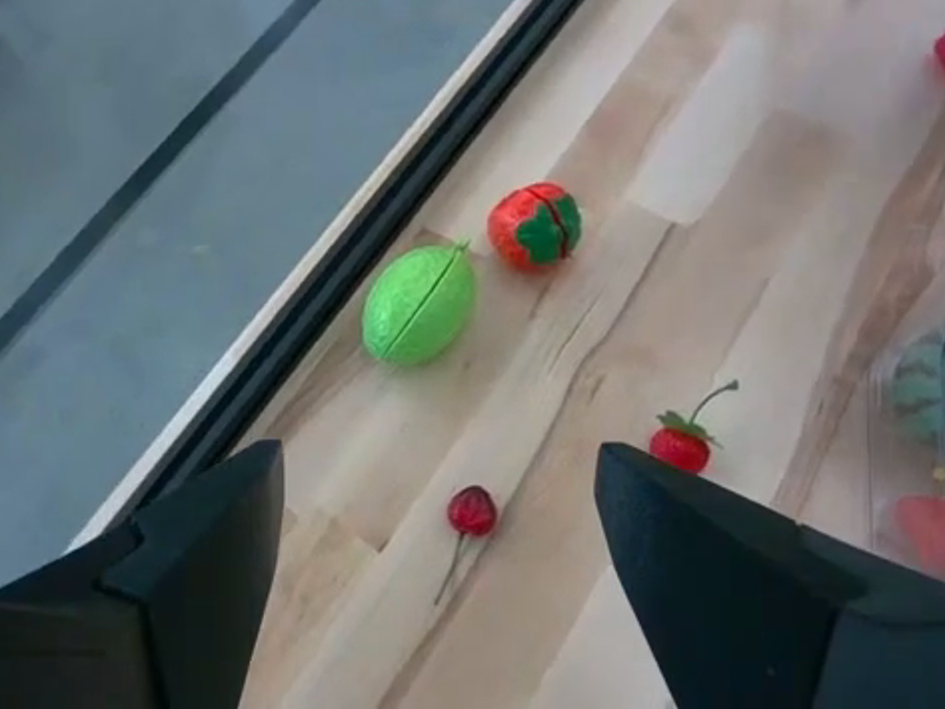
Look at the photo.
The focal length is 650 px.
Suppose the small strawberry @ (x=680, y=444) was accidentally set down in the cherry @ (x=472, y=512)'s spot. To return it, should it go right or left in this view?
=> right
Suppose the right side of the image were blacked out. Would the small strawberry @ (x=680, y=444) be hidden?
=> yes
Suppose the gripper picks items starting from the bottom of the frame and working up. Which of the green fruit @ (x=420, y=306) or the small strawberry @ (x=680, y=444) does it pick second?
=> the green fruit
